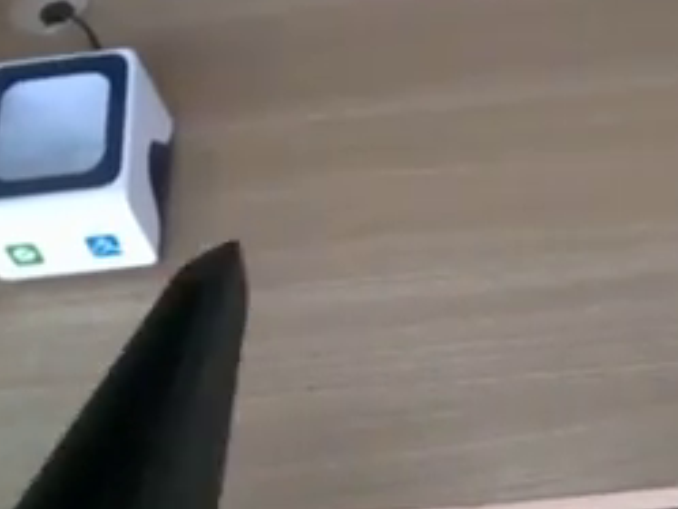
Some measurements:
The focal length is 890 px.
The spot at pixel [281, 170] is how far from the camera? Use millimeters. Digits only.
540
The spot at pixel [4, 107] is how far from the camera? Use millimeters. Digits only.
511
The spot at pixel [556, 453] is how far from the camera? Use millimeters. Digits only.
418
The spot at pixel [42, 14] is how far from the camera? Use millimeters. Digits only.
658
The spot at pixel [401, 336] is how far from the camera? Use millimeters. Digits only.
464
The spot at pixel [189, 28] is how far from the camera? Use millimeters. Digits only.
627
